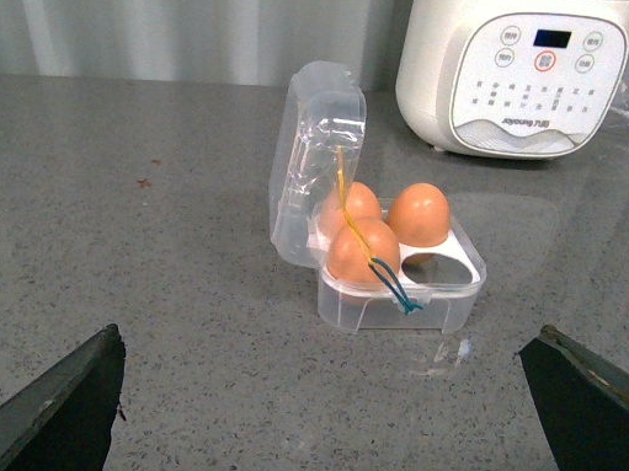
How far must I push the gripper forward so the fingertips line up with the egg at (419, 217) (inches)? 7.9
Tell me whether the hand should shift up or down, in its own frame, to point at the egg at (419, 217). down
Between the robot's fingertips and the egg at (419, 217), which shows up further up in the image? the egg at (419, 217)
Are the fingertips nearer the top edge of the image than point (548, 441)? yes
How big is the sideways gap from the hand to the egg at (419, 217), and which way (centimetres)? right: 8.0
